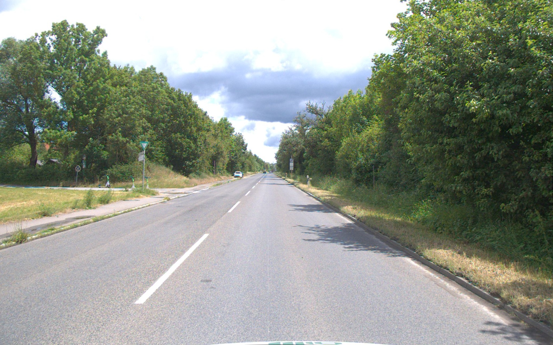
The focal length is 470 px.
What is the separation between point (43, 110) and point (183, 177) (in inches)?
613

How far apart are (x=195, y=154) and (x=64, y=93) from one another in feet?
50.0

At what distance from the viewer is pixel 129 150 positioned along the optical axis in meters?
44.9

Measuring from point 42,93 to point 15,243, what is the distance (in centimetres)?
4036

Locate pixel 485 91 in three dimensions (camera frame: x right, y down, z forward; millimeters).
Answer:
(3946, -1437, 8983)

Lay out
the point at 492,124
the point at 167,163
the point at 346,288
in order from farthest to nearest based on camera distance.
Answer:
the point at 167,163 → the point at 492,124 → the point at 346,288

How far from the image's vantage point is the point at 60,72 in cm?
4578

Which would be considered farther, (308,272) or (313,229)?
(313,229)

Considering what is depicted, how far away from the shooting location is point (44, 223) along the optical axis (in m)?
15.1

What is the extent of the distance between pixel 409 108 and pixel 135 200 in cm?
1797

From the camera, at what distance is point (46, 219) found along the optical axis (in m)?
15.8

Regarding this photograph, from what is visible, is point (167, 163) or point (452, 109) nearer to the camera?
point (452, 109)

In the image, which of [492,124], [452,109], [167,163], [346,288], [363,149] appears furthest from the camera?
[167,163]

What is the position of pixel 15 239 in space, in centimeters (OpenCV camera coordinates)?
(-620, 155, 1087)

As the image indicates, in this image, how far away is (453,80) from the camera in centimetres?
1053

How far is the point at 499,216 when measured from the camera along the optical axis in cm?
1112

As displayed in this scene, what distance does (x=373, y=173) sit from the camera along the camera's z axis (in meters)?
26.5

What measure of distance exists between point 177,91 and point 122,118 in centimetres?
1003

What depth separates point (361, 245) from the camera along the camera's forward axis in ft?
32.5

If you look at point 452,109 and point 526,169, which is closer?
point 526,169

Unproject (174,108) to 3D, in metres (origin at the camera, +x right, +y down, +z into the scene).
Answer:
(-12.18, -6.65, 52.93)

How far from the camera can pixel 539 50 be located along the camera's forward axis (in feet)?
28.1

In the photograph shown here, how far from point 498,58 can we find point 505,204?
2976 millimetres
